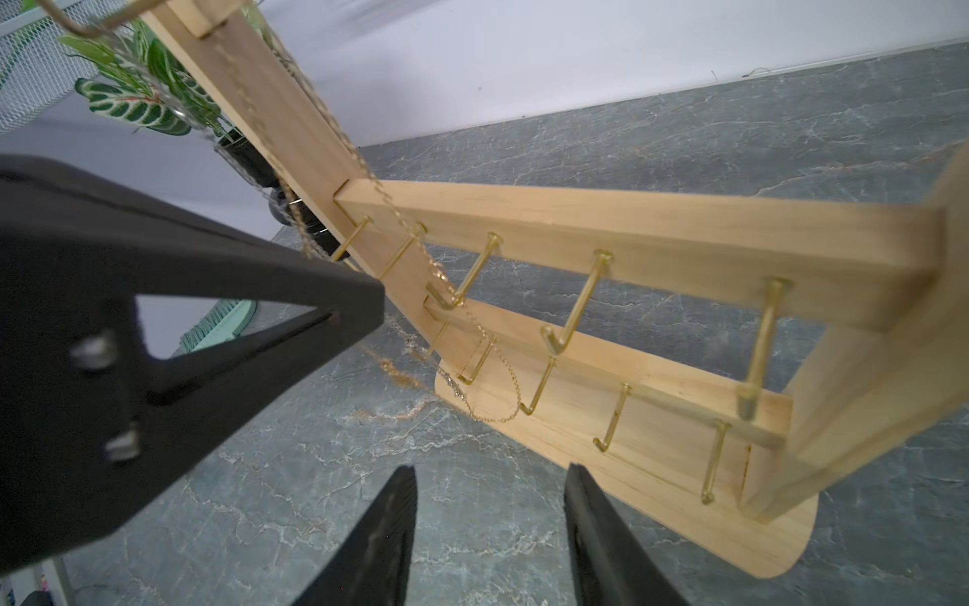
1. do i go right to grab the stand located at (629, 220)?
yes
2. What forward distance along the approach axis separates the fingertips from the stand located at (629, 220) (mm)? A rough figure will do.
25 millimeters
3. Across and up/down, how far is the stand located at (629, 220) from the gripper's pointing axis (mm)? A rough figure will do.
right: 36 millimeters, then up: 64 millimeters
